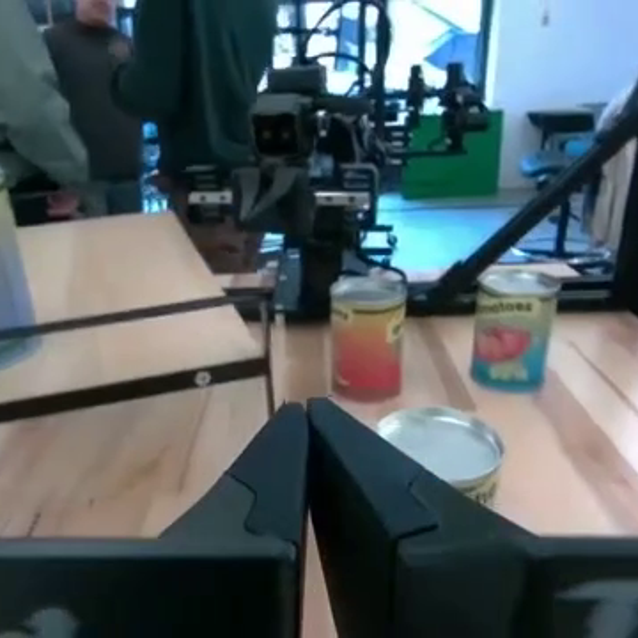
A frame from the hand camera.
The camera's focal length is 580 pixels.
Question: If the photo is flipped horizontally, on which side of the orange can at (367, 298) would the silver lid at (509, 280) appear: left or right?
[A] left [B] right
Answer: A

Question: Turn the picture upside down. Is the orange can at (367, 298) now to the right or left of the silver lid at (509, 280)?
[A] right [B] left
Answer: A

